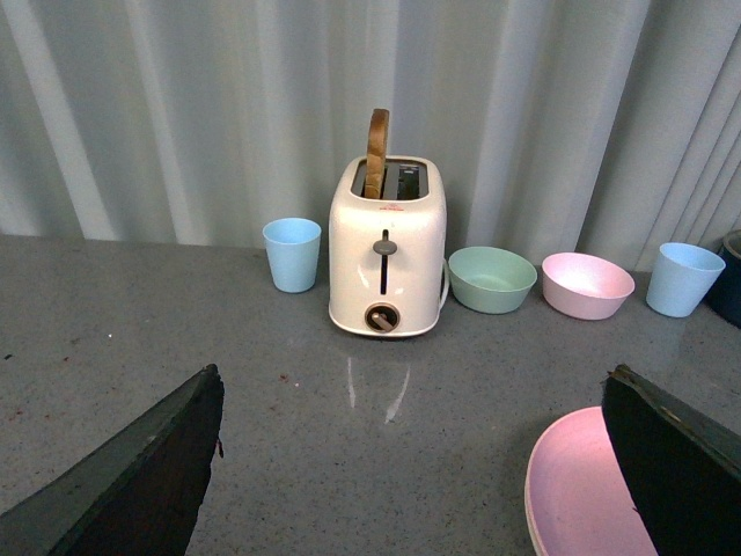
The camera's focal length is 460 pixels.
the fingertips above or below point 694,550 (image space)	above
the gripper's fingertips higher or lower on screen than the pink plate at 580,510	higher
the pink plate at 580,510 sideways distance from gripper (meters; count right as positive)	0.162
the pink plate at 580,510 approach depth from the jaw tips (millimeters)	153
